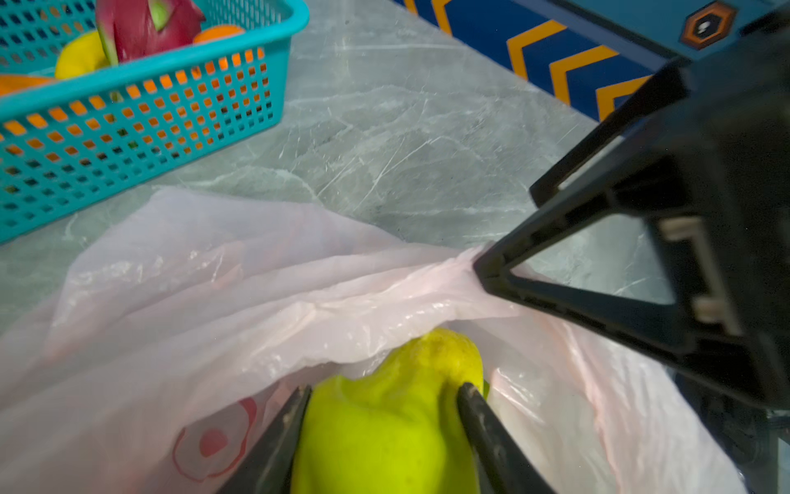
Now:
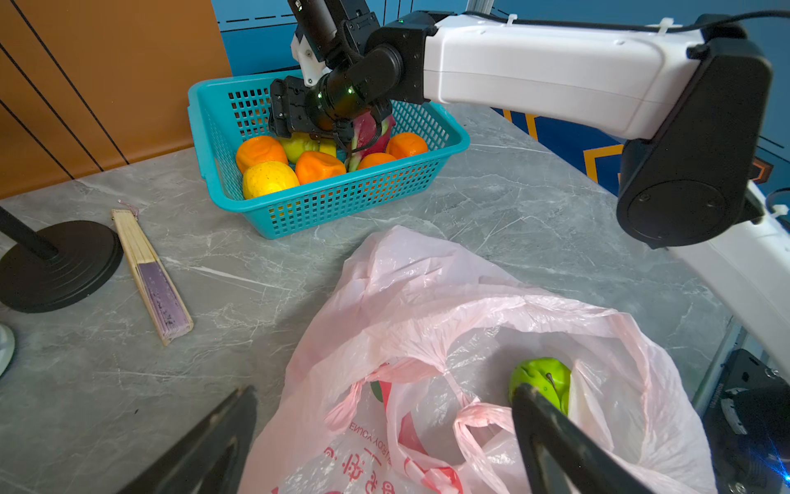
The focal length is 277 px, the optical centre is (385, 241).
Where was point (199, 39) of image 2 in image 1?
out of view
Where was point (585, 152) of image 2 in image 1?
[509, 41]
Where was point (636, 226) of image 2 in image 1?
moved
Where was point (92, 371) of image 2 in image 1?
out of view
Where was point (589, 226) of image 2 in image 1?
[519, 138]
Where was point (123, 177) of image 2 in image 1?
out of view
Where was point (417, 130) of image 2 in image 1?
[245, 24]
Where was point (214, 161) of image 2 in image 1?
out of view
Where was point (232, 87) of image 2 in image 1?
out of view
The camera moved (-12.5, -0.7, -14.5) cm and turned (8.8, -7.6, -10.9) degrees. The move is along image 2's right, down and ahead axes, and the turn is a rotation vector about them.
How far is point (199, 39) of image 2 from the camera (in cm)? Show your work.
In image 1: out of view, so can't triangulate
Estimated depth ≈ 42.5 cm
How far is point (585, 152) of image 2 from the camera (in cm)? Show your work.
In image 1: (509, 41)
Lens distortion: small, but non-square pixels can throw off triangulation
Estimated depth ≈ 63.0 cm
